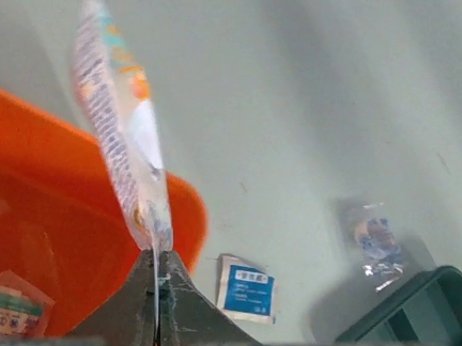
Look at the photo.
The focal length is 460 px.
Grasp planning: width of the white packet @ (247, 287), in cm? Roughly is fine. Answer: 5 cm wide.
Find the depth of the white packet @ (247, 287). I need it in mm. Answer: Approximately 367 mm.
